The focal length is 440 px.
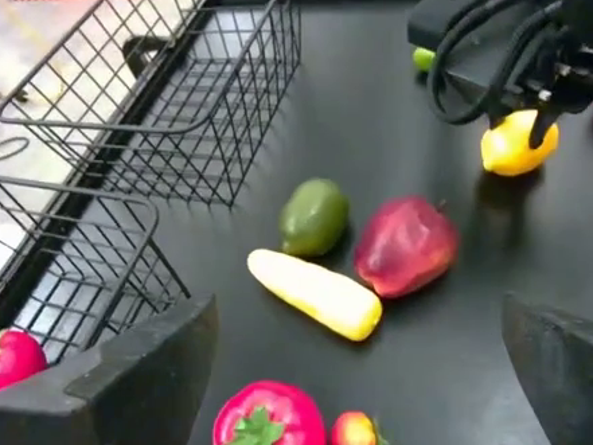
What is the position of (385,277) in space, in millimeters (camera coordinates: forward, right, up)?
(310, 64, -40)

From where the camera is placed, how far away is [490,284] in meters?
0.33

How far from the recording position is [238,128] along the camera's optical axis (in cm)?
51.3

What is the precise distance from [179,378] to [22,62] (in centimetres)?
325.4

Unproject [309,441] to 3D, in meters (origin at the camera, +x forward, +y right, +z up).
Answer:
(0.250, 0.008, -0.128)

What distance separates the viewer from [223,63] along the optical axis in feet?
1.95

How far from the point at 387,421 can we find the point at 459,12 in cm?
28.4

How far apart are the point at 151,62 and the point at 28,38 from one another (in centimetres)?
291.3

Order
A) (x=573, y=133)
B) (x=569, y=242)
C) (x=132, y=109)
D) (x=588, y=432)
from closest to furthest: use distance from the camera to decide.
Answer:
1. (x=588, y=432)
2. (x=569, y=242)
3. (x=573, y=133)
4. (x=132, y=109)

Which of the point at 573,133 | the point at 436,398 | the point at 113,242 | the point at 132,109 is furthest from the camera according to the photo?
the point at 132,109

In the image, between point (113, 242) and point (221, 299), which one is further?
point (113, 242)

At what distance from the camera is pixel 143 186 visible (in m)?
0.49

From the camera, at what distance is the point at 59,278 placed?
0.44m

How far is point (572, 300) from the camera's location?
308mm

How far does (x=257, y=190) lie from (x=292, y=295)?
0.15m

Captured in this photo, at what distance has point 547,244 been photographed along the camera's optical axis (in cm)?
33.8

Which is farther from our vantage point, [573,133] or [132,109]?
[132,109]

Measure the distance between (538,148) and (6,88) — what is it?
298.9 cm

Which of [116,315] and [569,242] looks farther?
[116,315]

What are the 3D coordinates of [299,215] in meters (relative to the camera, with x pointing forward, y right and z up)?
(0.357, 0.003, 0.005)

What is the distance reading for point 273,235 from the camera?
0.41 meters

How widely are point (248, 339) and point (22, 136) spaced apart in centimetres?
236.8

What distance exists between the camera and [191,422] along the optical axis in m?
0.09
